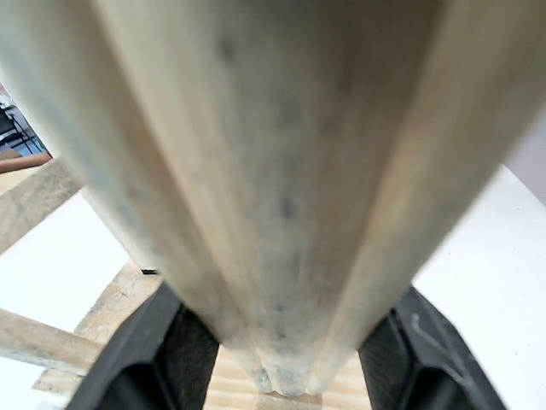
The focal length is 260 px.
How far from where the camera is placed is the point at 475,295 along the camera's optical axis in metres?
0.188

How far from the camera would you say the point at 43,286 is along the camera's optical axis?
0.824 ft

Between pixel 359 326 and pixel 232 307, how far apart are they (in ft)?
0.106

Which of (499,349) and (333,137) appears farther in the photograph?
(499,349)

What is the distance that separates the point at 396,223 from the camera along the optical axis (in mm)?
49

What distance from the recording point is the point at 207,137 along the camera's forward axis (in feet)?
0.137

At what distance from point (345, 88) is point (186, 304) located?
57 millimetres

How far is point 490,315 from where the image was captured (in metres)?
0.176

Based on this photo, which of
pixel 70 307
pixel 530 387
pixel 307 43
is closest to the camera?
pixel 307 43

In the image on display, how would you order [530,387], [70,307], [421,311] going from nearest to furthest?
[421,311]
[530,387]
[70,307]

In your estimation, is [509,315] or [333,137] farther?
[509,315]

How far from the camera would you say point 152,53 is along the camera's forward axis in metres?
0.037

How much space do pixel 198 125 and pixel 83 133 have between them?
19 millimetres

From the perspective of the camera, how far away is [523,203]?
24.9cm

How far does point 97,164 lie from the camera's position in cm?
4.5

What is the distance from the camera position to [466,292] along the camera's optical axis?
19.1 centimetres

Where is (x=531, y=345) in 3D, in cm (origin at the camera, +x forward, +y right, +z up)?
(15.6, 15.5, -7.5)

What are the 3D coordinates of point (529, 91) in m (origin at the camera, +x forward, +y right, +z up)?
(0.037, 0.036, 0.019)

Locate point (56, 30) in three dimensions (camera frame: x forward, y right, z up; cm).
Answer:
(3.4, -3.0, 2.6)

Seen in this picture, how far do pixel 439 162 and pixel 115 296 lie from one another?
0.255 m

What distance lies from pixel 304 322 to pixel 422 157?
0.044 meters

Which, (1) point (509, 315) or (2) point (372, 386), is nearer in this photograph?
(2) point (372, 386)

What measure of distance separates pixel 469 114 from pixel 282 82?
0.028 meters
